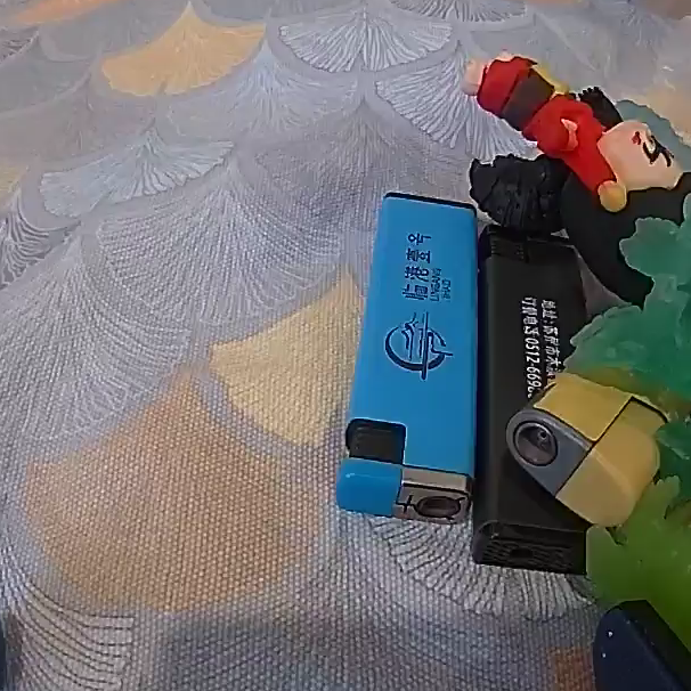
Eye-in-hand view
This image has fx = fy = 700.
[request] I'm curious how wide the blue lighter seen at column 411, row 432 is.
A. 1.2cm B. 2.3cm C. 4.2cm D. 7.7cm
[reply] B
